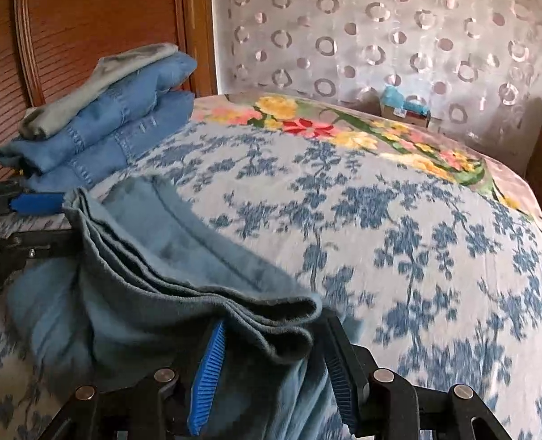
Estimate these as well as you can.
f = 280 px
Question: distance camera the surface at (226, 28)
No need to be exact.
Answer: 185 cm

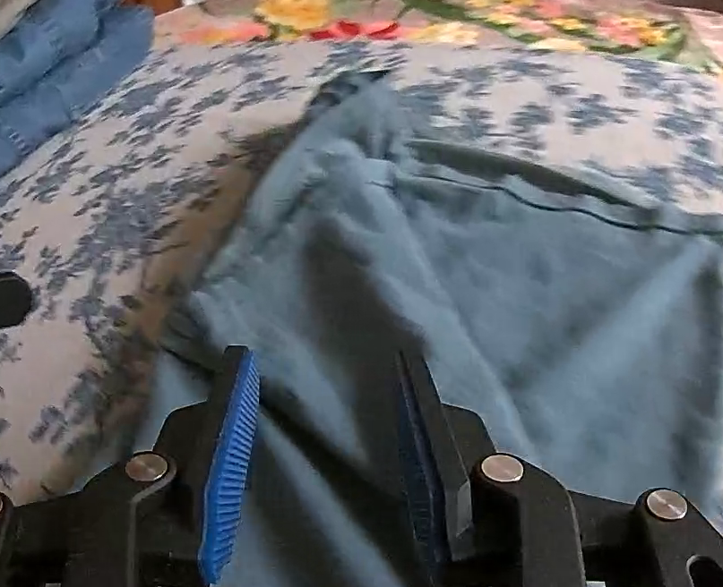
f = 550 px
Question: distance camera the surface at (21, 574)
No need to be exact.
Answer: 6 cm

